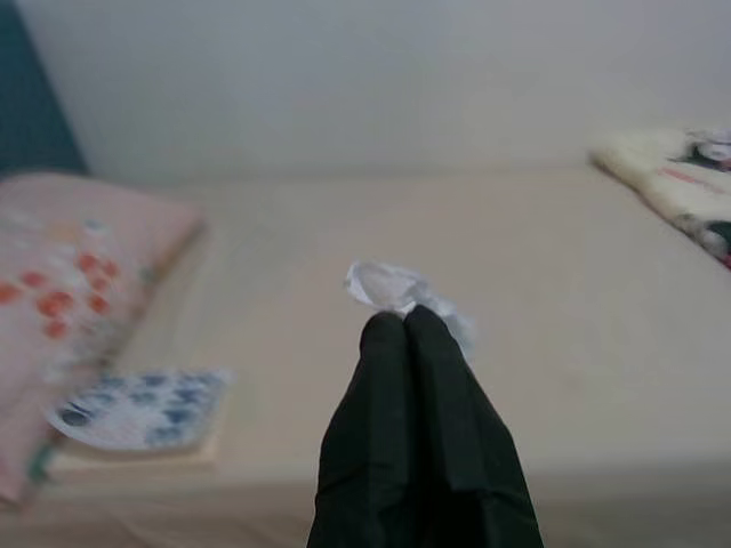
A straight line from the surface at column 139, row 305 to the surface at column 173, row 352 would be 13cm long.
The distance from the camera to the surface at column 595, row 376 is 60cm.
Going straight from the surface at column 114, row 474 to the surface at column 595, row 376 covers 60cm.
The surface at column 101, row 442 sits 52cm from the camera.
In camera coordinates, the surface at column 59, row 200 has a depth of 79cm.
From where the picture was taken, the surface at column 173, row 352 is about 68cm away.
